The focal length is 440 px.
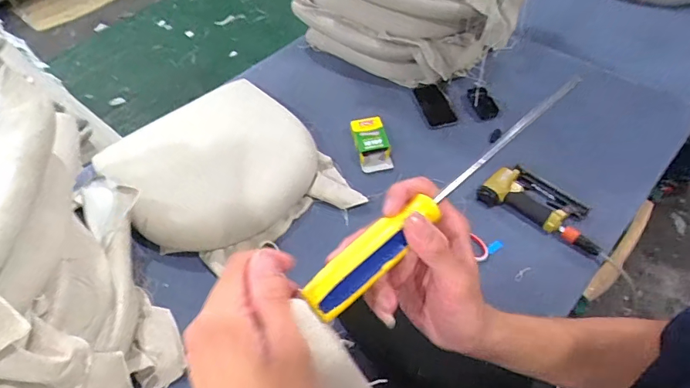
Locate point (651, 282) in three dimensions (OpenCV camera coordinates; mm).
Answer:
(1057, 305, 1530)

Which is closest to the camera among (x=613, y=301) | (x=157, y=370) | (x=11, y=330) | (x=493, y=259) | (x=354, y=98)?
(x=11, y=330)

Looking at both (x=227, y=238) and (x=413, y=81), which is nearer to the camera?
(x=227, y=238)

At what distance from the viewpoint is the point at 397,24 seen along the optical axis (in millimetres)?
1105

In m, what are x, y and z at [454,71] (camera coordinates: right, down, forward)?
(0.291, -0.326, 1.180)

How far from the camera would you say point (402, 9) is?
1.068 meters

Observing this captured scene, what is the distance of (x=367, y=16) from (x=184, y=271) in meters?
0.774

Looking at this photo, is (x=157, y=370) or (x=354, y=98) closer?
(x=157, y=370)

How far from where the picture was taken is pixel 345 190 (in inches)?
39.19

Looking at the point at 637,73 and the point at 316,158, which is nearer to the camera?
the point at 316,158

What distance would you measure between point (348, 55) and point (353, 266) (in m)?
1.114

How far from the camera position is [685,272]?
1537mm

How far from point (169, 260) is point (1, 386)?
1.375 feet

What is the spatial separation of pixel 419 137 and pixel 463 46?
0.252 meters

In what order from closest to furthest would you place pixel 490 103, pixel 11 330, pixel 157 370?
pixel 11 330 < pixel 157 370 < pixel 490 103

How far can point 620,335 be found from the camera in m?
0.397

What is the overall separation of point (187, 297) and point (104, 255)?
0.595ft

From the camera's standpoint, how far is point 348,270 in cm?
28.6

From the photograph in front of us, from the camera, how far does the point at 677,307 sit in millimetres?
1501

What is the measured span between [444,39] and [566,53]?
1.218 feet

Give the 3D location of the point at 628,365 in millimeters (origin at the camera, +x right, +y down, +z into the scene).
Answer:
(246, 149, 385)

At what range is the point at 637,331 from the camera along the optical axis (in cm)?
40.5

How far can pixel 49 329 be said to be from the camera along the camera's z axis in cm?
56.4
